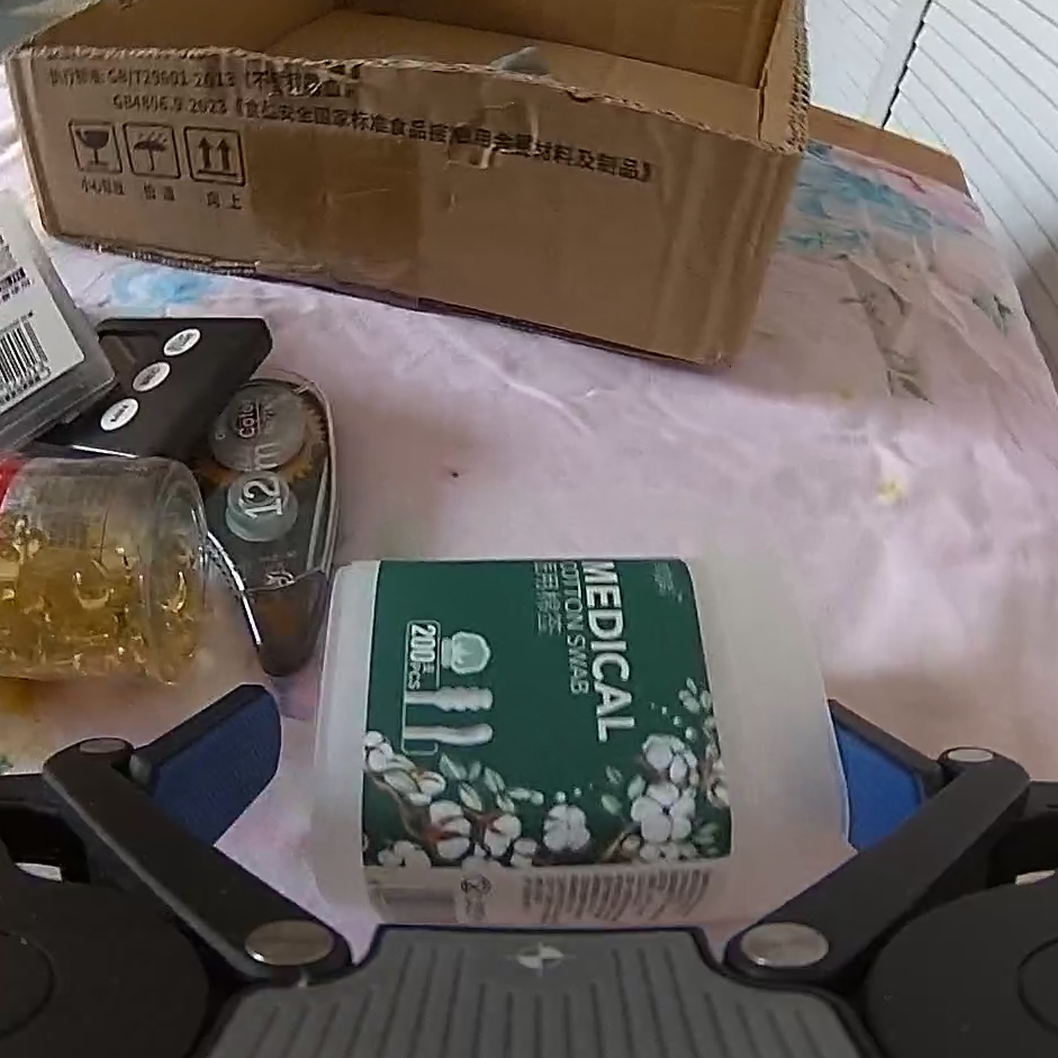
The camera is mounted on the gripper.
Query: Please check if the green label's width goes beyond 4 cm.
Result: yes
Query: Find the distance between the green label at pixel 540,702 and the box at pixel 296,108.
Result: Around 17.3 cm.
